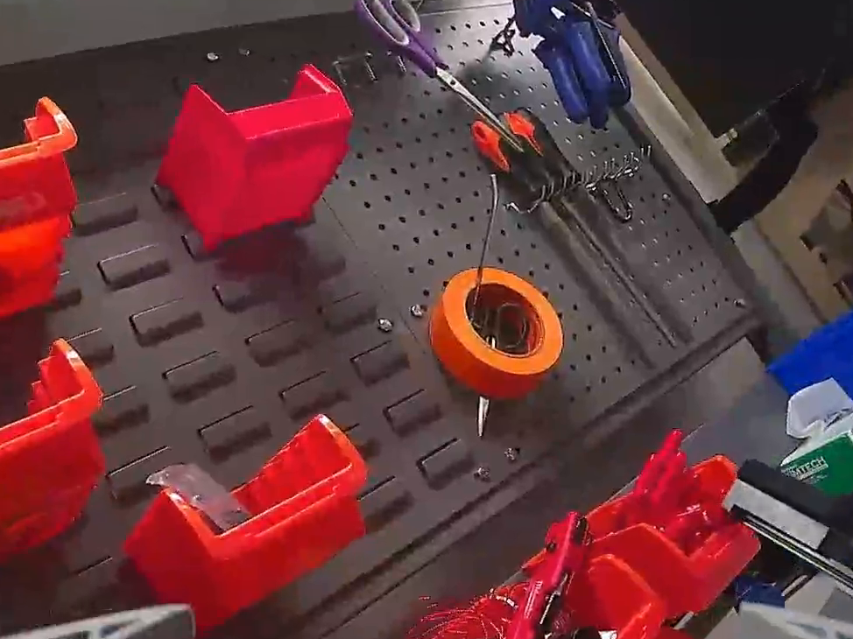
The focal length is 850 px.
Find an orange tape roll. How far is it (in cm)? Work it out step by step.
Location: (489, 370)
Edges: (444, 288), (544, 376)
Apparent span = √((544 − 444)² + (376 − 288)²) = 133 px
True span ≈ 11.5 cm
Depth = focal length × true span / apparent span = 850 × 11.5 / 133 = 73.5 cm
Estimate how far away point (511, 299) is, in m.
0.766
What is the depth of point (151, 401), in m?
0.604
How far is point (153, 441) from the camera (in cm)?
59.4
